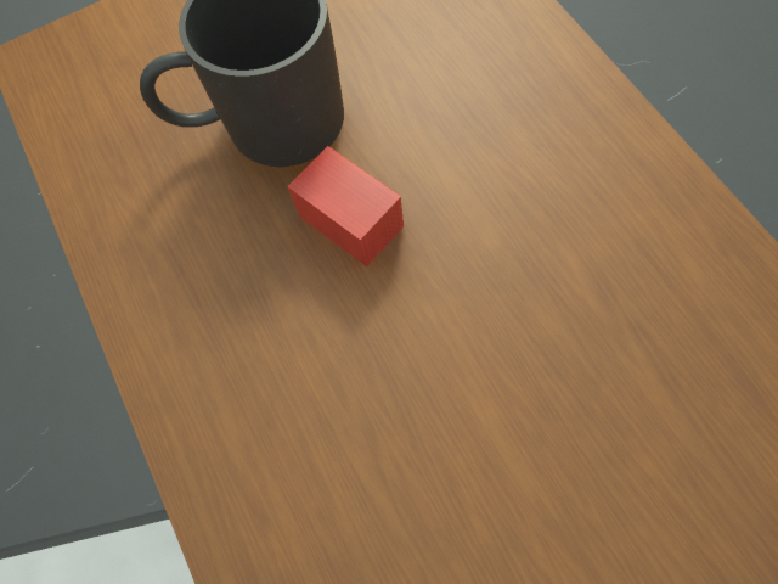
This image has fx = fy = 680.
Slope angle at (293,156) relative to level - 87 deg
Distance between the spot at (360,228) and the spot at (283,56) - 18 cm
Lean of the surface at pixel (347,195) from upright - 90 deg
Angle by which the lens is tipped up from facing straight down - 24 deg
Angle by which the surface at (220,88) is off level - 89 deg
